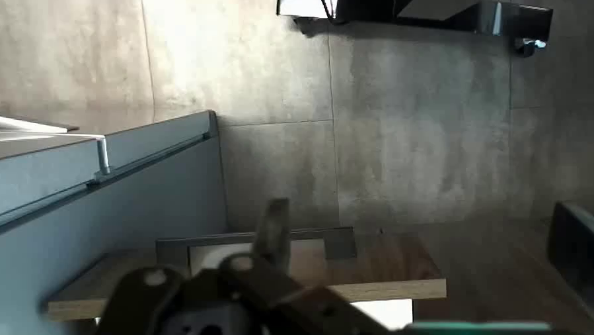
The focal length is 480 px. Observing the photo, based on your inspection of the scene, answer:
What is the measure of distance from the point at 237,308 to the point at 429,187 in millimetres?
1330

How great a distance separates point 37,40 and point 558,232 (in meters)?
1.493

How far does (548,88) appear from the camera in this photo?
52.04 inches

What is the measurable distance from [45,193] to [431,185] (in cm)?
106.8

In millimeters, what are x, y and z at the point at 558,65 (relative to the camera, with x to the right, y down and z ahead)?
(729, -285, 1311)

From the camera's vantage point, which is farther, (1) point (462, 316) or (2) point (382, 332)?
(1) point (462, 316)

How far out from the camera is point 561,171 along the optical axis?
4.442 feet

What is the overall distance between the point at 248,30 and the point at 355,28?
0.289 meters

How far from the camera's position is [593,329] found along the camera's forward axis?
2.261ft

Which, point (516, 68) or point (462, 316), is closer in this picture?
point (462, 316)

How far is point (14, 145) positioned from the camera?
22.48 inches

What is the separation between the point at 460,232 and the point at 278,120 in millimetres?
576

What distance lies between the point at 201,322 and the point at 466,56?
1345mm

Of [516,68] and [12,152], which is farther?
[516,68]

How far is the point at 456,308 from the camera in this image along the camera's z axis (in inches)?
30.41

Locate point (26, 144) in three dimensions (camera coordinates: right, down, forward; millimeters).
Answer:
(-306, -26, 571)

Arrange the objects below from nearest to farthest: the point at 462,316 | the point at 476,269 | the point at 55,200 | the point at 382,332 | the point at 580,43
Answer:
1. the point at 382,332
2. the point at 55,200
3. the point at 462,316
4. the point at 476,269
5. the point at 580,43

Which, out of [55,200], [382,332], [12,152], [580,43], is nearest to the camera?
[382,332]

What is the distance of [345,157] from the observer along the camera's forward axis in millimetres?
1374

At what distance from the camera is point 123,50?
53.30 inches

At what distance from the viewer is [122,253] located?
0.647 meters

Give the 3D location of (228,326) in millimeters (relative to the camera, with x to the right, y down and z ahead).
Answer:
(-16, 37, 115)

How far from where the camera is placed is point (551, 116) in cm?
133.3
